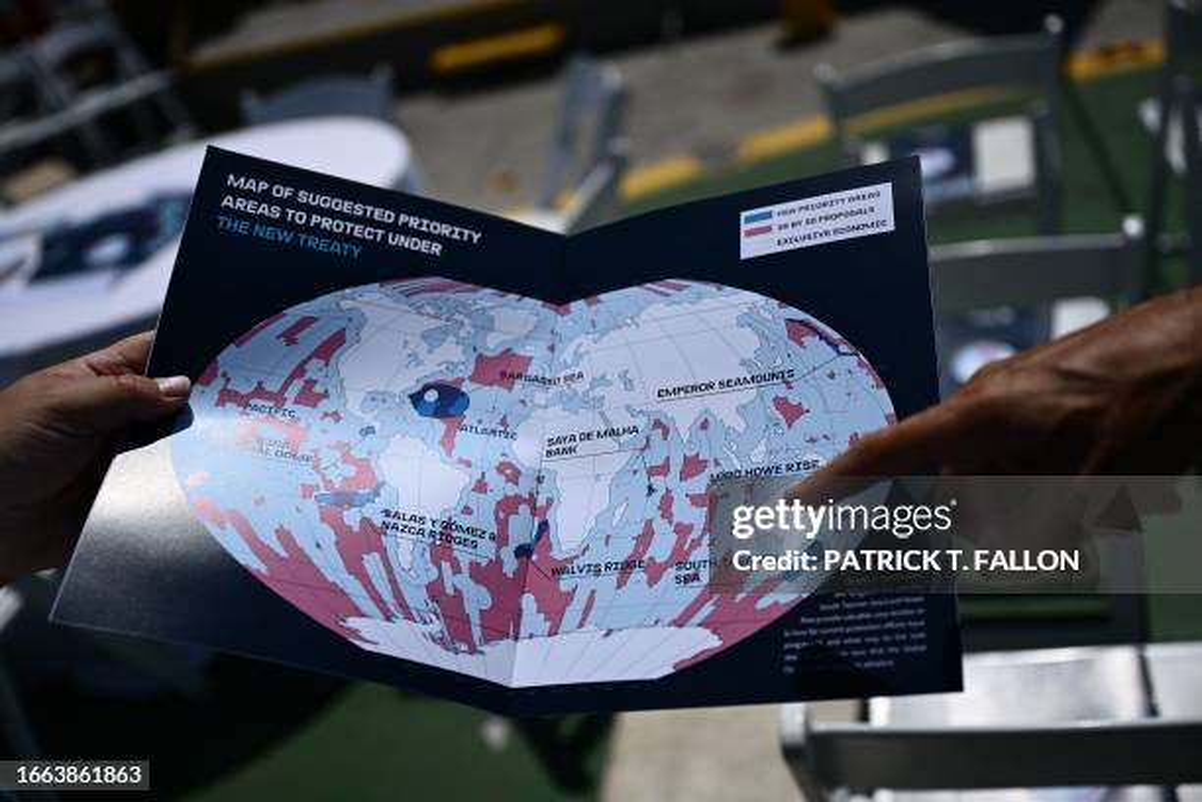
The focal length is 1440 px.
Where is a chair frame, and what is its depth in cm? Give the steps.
Location: (963, 77)
Edge pixels: (816, 73), (1059, 113)
Size in the image = sqrt((1059 - 816)**2 + (113 - 73)**2) = 246 px
Real size ~ 49.3 cm
Depth = focal length * real size / size in the image = 1440 * 49.3 / 246 = 288.6 cm
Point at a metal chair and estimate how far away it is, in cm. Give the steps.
Location: (1061, 291)
Edge pixels: (1030, 240), (1069, 641)
Size in the image = sqrt((1069 - 1030)**2 + (641 - 240)**2) = 403 px
Real size ~ 60.7 cm
Depth = focal length * real size / size in the image = 1440 * 60.7 / 403 = 216.9 cm
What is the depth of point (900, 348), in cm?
144.7
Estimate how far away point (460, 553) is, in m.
1.464
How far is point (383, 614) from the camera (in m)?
1.426
